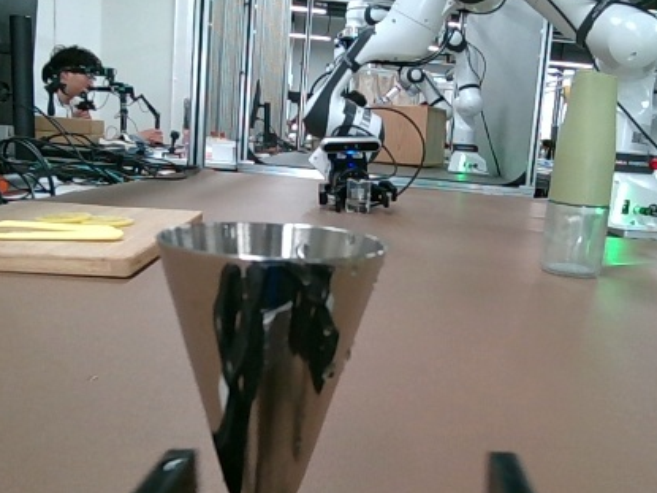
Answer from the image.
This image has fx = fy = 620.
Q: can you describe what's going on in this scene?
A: it's a robot workspace with a brown tabletop, and white robot arms stand in the background. a shiny metal item is up close, with a wooden board holding yellow things on the left and a clear and green bottle-like object on the right. a person with dark hair is off to the left near a bunch of cables.
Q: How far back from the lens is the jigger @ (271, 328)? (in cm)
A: From where the picture was taken, the jigger @ (271, 328) is about 11.3 cm away.
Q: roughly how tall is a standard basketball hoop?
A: the rim is 10 feet off the ground, or about 3 meters.
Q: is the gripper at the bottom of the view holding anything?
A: doesn't look like it's gripping anything
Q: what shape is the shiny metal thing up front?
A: a cone, wide at the top
